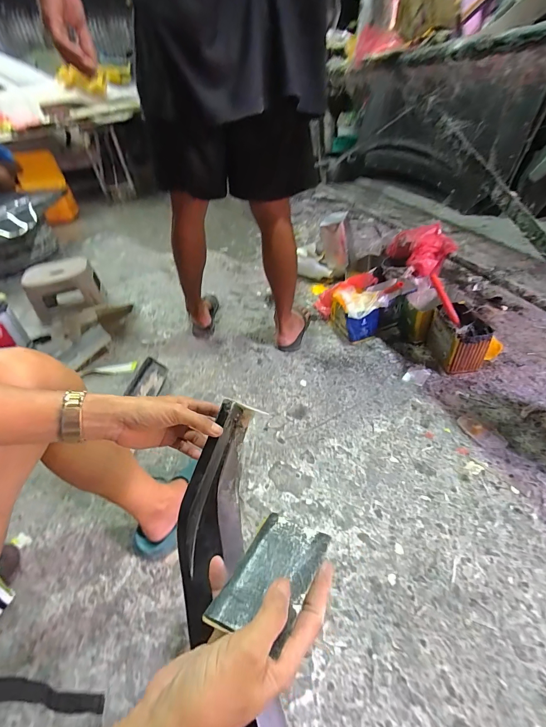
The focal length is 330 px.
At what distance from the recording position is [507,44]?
55.8cm

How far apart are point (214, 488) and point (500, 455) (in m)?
0.689

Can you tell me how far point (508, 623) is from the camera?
0.540 meters

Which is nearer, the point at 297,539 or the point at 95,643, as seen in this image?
the point at 297,539

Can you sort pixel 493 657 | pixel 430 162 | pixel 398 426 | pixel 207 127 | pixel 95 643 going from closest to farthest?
1. pixel 493 657
2. pixel 95 643
3. pixel 207 127
4. pixel 398 426
5. pixel 430 162

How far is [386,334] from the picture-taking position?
116.4cm

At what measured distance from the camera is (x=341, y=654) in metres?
0.530

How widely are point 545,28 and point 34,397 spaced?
2.926 feet

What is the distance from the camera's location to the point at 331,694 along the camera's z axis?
498 millimetres

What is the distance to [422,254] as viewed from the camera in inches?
45.14

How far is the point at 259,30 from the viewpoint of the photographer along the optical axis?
0.677m

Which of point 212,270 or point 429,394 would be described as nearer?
point 429,394

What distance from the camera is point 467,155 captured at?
0.670m

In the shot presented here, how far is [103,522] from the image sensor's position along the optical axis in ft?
2.400

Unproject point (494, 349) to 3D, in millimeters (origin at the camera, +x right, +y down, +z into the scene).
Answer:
(667, -43, 997)

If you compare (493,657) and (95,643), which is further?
(95,643)

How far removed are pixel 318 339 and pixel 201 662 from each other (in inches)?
40.48

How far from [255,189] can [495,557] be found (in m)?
1.036

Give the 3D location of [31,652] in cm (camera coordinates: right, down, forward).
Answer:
(-41.1, 49.3, 56.4)

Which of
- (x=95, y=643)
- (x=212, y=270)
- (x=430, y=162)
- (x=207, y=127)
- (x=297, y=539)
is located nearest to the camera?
(x=297, y=539)

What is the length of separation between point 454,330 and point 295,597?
862 millimetres

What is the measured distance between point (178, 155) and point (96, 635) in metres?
1.011

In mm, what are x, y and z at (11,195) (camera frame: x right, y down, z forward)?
(-1681, -1083, 2130)
